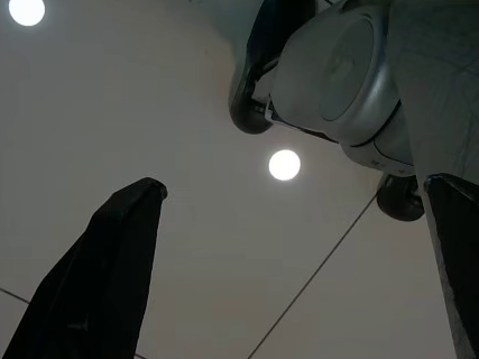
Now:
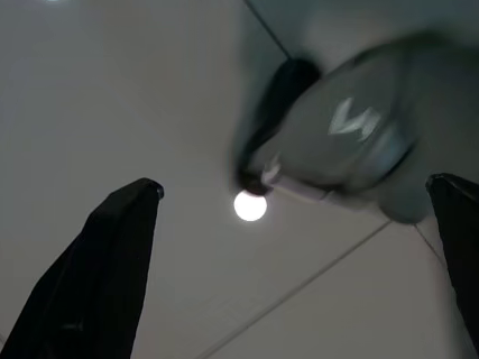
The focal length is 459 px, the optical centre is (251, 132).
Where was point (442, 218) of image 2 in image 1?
on the gripper
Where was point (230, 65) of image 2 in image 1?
[222, 4]
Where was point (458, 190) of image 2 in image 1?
on the gripper
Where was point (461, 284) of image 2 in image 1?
on the gripper
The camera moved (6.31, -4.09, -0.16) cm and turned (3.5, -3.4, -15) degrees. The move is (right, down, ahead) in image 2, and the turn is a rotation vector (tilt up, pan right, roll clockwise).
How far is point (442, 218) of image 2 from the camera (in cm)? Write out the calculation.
In image 1: it moves with the camera, so can't triangulate
Depth: about 10.7 cm
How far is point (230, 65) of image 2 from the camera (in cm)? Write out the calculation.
In image 1: (222, 4)
Lens distortion: small
Without the rotation = (222, 4) rotated by (-3.5, 3.4, 15) degrees = (279, 34)
Parallax in x = 279 - 230 = 49 px
Pixels from centre = 279 - 251 = 28 px
Depth = (focal length * move right - pixels from centre * move ahead) / parallax = (459 * 6.31 - 28 * (-0.16)) / 49 = (2896.29 - (-4.48)) / 49 = 2900.77 / 49 = 59.2 cm
